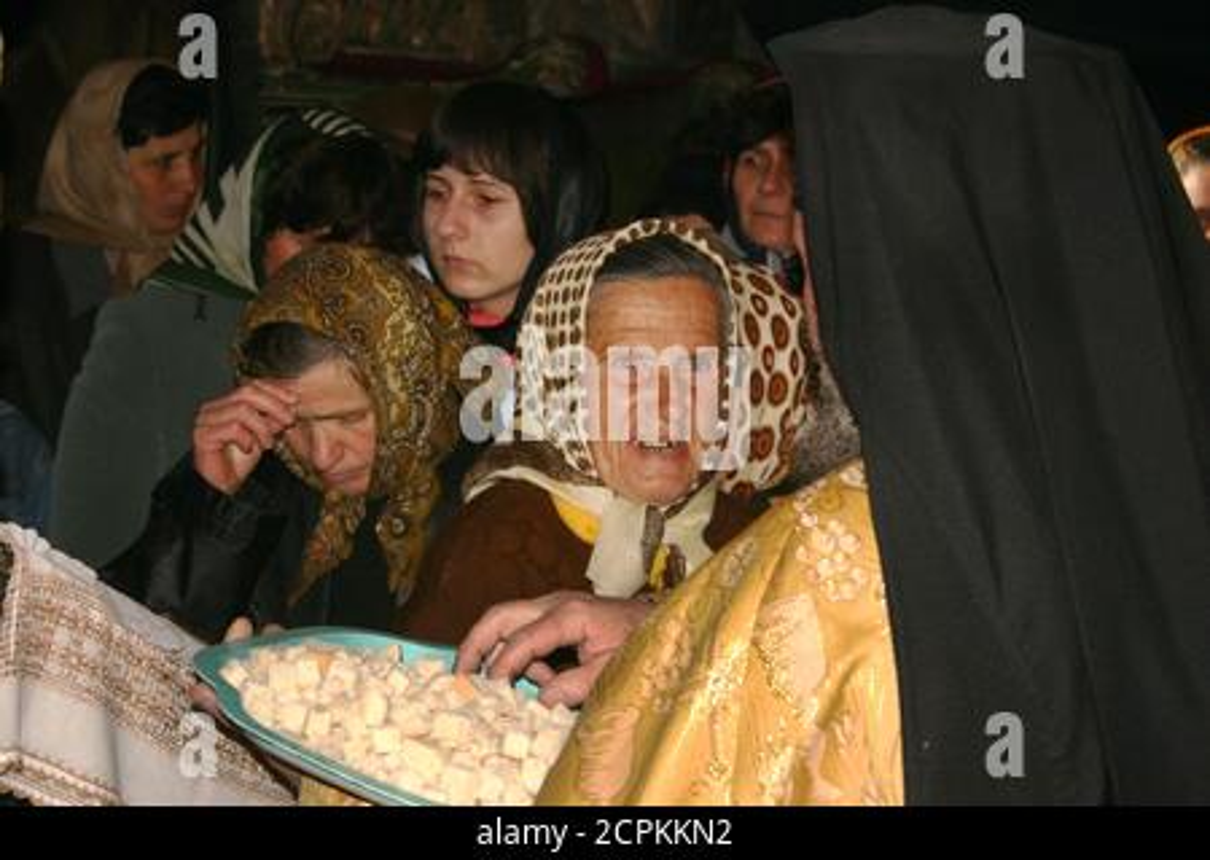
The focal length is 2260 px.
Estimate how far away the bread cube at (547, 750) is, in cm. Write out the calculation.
Opposite edges: (568, 730), (550, 766)
Actual span ≈ 4.2 cm
Span in pixels = sqrt((568 - 550)^2 + (766 - 730)^2) = 40 px
Distance from the camera = focal length * actual span / span in pixels = 2260 * 4.2 / 40 = 237.3 cm
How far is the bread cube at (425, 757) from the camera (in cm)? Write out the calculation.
Opposite edges: (401, 753), (443, 769)
Actual span ≈ 4.4 cm
Span in pixels = sqrt((443 - 401)^2 + (769 - 753)^2) = 45 px
Distance from the camera = focal length * actual span / span in pixels = 2260 * 4.4 / 45 = 221.0 cm
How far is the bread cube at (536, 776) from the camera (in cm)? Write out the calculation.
Opposite edges: (551, 760), (531, 800)
Actual span ≈ 4.5 cm
Span in pixels = sqrt((551 - 531)^2 + (800 - 760)^2) = 45 px
Distance from the camera = focal length * actual span / span in pixels = 2260 * 4.5 / 45 = 226.0 cm
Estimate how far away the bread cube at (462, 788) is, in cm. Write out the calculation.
Opposite edges: (458, 765), (458, 805)
Actual span ≈ 3.9 cm
Span in pixels = 805 - 765 = 40 px
Distance from the camera = focal length * actual span / span in pixels = 2260 * 3.9 / 40 = 220.3 cm
